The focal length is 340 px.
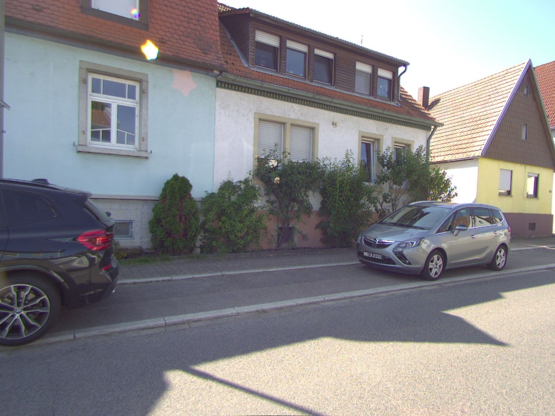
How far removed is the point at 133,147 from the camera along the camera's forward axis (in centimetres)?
830

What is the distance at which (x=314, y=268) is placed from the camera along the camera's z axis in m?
7.64

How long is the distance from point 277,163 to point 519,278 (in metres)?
6.68

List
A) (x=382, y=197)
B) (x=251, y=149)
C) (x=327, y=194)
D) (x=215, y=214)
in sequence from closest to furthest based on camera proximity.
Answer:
(x=215, y=214)
(x=251, y=149)
(x=327, y=194)
(x=382, y=197)

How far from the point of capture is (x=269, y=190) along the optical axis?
31.7 feet

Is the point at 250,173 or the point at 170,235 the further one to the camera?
the point at 250,173

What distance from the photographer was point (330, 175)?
10.4 metres

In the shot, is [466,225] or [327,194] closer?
[466,225]

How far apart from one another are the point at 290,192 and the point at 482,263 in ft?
18.0

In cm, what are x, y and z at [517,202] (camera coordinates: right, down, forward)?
(1216, -26, 1739)

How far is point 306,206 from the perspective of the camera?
10.4 meters

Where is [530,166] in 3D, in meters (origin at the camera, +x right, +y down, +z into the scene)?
(13.19, -2.06, 17.93)

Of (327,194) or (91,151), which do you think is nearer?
(91,151)

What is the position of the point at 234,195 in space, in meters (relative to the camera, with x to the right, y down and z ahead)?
(-1.19, -0.33, 9.45)

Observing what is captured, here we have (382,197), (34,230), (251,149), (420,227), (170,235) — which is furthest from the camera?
(382,197)

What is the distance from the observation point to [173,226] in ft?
25.6

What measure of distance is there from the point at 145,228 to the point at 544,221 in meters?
20.8

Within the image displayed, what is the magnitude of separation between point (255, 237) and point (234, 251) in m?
0.78

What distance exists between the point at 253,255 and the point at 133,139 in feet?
13.2

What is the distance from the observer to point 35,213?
3516 millimetres

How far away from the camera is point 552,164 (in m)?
18.9

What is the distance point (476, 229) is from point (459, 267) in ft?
3.26

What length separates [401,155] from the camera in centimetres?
1193
